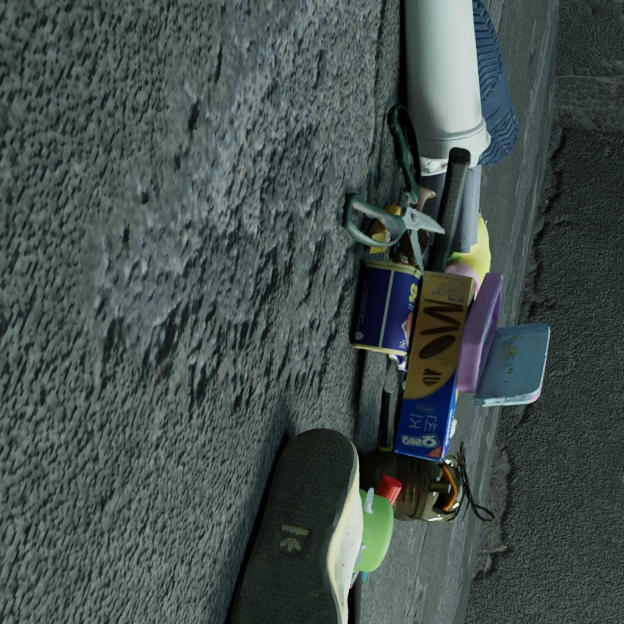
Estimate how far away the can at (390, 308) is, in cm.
100.3
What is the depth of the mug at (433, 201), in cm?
117.6
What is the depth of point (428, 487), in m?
1.08
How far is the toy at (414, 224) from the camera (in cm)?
109.7
